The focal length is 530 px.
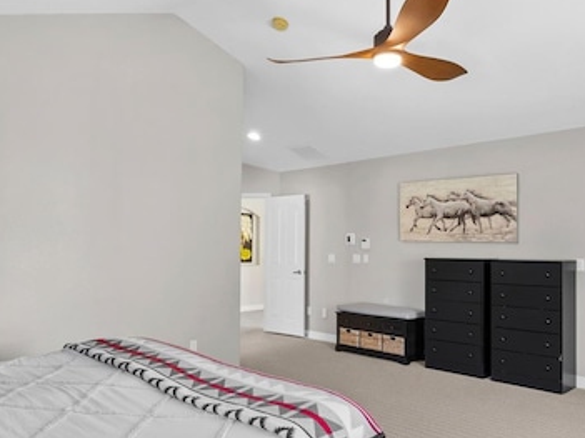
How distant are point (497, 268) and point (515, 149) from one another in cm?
126

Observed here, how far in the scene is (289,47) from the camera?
4.32 meters

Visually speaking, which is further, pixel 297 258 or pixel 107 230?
pixel 297 258

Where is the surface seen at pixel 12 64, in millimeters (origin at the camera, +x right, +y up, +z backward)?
(-1790, 984, -3472)

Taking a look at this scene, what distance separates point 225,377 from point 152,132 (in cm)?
252

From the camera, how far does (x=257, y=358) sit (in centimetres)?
579

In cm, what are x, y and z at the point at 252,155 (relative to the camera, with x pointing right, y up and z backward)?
(-53, 83, -704)

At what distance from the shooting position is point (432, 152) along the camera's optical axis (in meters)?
5.91

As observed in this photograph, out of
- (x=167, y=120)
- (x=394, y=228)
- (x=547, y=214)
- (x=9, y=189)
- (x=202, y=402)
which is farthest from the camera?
(x=394, y=228)

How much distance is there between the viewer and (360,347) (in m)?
5.95

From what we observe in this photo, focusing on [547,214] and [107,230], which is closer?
[107,230]

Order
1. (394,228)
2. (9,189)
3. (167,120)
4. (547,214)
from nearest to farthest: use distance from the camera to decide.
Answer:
1. (9,189)
2. (167,120)
3. (547,214)
4. (394,228)

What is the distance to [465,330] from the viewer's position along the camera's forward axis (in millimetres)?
5058

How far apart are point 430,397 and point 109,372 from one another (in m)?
2.91

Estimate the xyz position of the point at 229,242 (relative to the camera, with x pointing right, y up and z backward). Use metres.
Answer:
(-0.55, -0.21, -4.58)

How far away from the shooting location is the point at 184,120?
14.1ft

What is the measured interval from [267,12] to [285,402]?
3046mm

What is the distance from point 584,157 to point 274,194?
4.06 m

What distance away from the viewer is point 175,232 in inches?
166

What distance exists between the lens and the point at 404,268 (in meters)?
6.13

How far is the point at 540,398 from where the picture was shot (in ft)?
14.0

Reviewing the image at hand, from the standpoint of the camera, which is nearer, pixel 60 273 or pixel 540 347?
pixel 60 273

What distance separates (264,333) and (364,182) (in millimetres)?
2582
